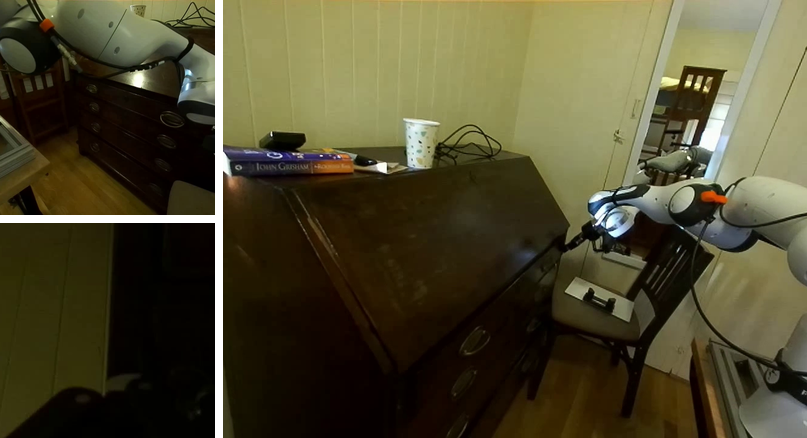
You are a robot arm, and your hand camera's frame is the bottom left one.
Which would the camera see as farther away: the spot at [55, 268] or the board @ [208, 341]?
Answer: the spot at [55, 268]
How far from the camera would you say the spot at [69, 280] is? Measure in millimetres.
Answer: 862 millimetres
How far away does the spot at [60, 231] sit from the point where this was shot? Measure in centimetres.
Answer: 92.1 centimetres
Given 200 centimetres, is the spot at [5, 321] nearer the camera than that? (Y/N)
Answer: Y
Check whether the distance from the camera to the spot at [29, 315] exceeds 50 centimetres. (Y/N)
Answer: Y
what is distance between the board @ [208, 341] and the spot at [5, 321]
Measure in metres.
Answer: 0.688 metres
